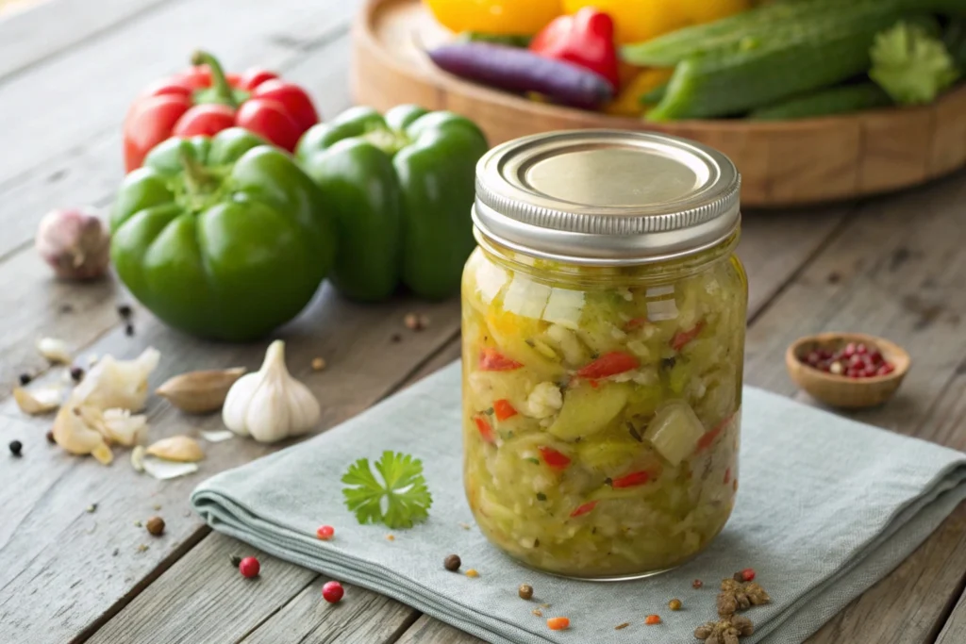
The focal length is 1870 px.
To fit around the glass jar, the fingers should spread 8.6 cm.
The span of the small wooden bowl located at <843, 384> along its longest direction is 4.4 cm.
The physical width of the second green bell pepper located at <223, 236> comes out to 8.9 cm.
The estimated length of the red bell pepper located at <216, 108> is 8.4 cm.
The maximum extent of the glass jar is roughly 13.8 cm.
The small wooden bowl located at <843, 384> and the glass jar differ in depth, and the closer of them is the glass jar.
